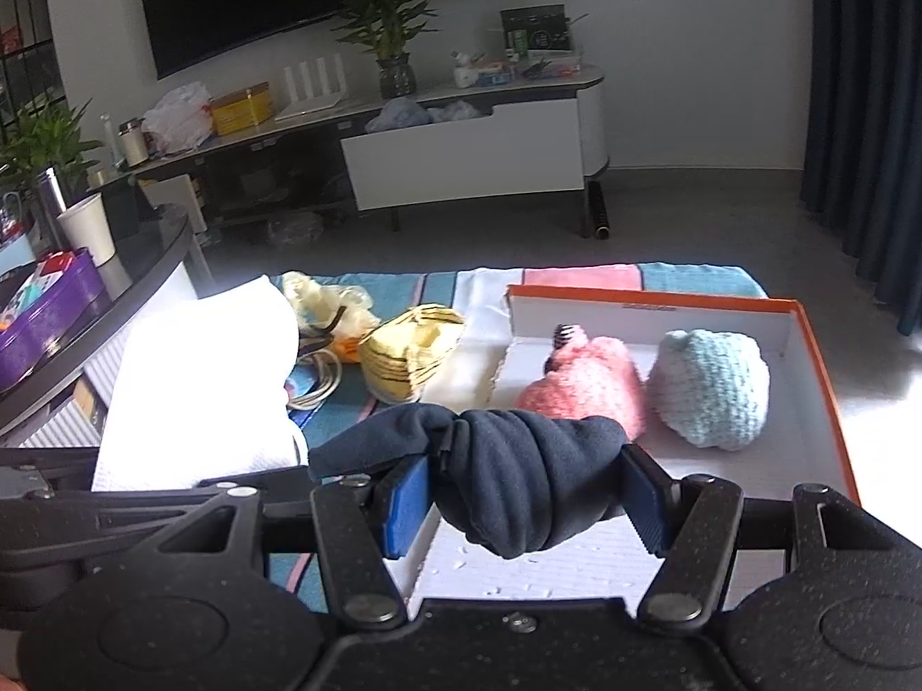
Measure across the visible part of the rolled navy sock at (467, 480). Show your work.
True size ~ 3.3 cm
Edge pixels: (463, 532), (473, 410)
Size in the image = sqrt((473 - 463)**2 + (532 - 410)**2) = 122 px
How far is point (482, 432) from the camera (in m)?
0.131
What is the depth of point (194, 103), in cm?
136.2
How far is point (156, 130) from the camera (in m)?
1.272
